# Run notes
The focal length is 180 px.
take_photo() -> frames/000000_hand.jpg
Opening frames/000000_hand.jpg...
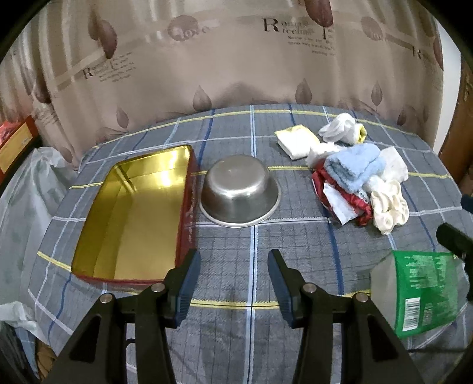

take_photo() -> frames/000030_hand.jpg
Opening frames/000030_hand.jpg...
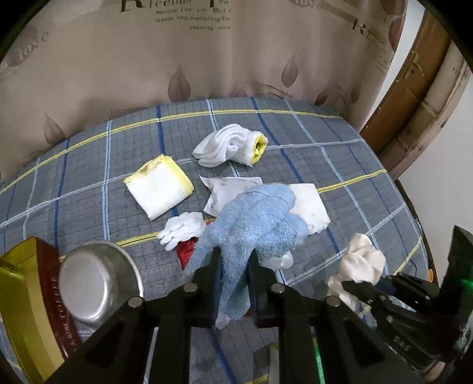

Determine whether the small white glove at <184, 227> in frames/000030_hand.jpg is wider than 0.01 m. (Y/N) Y
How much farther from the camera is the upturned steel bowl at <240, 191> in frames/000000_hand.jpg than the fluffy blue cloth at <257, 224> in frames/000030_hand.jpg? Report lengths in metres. 0.10 m
